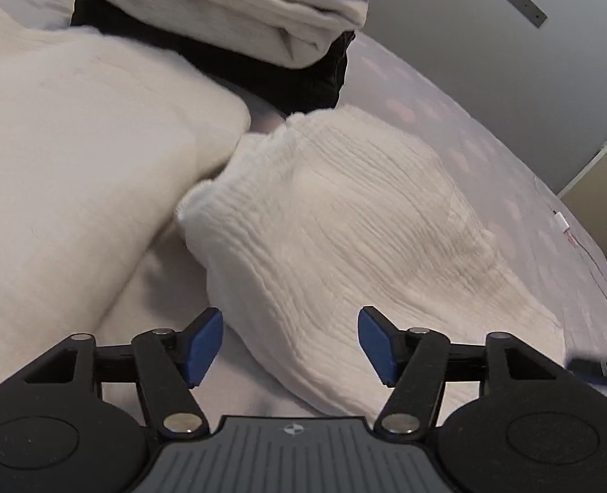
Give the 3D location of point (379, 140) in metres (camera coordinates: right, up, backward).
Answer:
(0.063, 0.086, -0.287)

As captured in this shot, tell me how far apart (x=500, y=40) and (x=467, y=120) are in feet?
3.413

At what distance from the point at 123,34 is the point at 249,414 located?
37.6 centimetres

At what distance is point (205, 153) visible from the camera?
0.769 ft

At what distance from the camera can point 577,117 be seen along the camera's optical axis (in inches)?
61.19

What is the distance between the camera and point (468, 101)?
1727mm

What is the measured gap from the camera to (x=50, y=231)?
135mm

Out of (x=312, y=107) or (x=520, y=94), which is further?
(x=520, y=94)

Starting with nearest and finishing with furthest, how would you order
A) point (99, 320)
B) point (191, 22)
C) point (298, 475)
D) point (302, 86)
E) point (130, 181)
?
1. point (298, 475)
2. point (99, 320)
3. point (130, 181)
4. point (191, 22)
5. point (302, 86)

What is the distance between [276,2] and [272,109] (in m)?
0.146

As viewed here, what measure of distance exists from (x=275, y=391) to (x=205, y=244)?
0.317 ft

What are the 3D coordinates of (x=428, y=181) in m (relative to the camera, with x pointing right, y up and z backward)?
(0.105, 0.054, -0.294)

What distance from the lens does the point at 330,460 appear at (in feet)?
0.176

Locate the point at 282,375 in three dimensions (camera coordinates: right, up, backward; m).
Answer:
(-0.012, -0.077, -0.210)

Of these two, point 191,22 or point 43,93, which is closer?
point 43,93

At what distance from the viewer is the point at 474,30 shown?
149.8 centimetres

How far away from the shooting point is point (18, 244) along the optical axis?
122 mm

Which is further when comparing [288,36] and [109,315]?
[288,36]

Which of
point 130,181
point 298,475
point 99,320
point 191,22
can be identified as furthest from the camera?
point 191,22

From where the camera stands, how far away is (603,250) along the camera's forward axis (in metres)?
1.924

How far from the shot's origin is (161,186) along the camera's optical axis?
193mm

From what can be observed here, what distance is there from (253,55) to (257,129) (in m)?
0.075

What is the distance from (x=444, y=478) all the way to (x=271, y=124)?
0.368 meters
